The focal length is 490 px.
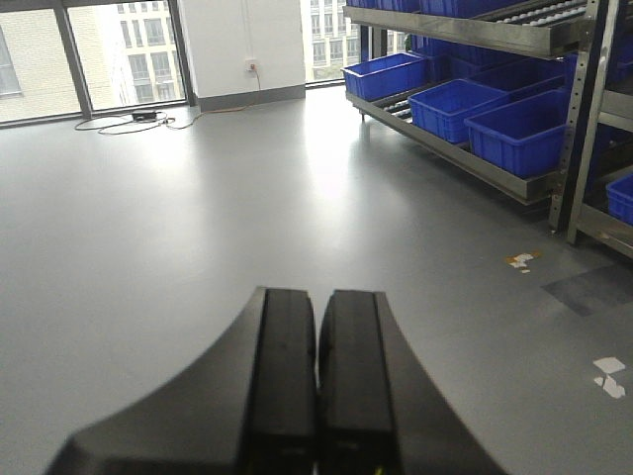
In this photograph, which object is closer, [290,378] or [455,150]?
[290,378]

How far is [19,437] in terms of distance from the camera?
123.3 centimetres

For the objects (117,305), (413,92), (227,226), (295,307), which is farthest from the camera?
(413,92)

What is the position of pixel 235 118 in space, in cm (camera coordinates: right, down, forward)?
(-54.4, -75.7, 381.5)

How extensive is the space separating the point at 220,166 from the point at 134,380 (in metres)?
1.66

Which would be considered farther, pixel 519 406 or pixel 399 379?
pixel 519 406

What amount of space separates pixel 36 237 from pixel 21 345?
819mm

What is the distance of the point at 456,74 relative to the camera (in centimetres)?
302.7

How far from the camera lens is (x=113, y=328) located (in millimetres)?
1594

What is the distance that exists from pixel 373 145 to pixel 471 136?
929 mm

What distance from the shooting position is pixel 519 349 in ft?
4.43

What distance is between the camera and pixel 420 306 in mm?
1553

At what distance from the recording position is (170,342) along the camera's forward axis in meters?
1.50

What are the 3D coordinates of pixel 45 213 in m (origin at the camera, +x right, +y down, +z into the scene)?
(-1.303, -0.010, 2.463)

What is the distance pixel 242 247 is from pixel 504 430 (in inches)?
46.15

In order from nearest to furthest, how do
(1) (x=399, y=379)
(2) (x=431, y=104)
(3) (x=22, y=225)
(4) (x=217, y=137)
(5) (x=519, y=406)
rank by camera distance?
(1) (x=399, y=379)
(5) (x=519, y=406)
(3) (x=22, y=225)
(2) (x=431, y=104)
(4) (x=217, y=137)

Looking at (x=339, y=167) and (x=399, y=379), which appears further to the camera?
(x=339, y=167)

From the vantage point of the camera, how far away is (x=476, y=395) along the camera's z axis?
122.6cm

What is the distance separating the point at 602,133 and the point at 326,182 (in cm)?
122.9

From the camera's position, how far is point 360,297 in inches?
4.57

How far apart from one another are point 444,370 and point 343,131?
7.247 ft

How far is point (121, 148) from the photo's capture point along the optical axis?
3.32 meters

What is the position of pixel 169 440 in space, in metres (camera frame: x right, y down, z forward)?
(-0.019, 0.031, 0.067)
